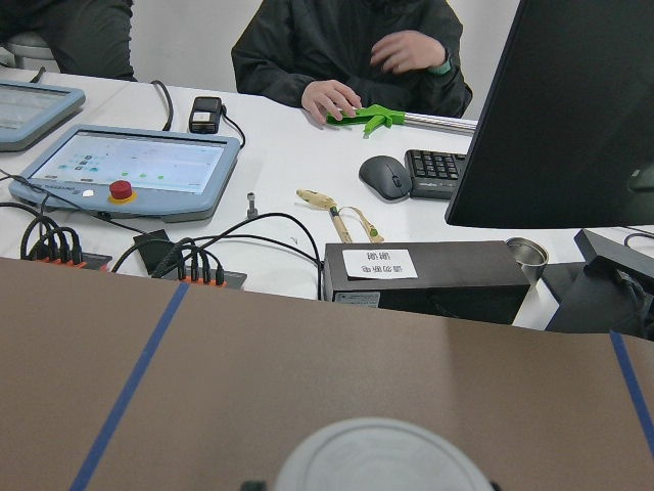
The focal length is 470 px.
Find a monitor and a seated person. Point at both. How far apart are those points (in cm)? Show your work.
Monitor: at (572, 113), depth ≈ 41.2 cm
Seated person: at (352, 51), depth ≈ 109.9 cm
Offset across the image ≈ 36.9 cm
Depth offset = 109.9 - 41.2 = 68.7 cm
Total distance = sqrt(offset across the image^2 + depth offset^2) = sqrt(36.9^2 + 68.7^2) = 78.0 cm
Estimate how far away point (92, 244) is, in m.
0.631
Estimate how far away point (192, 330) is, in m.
0.405
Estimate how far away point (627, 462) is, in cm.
34.0
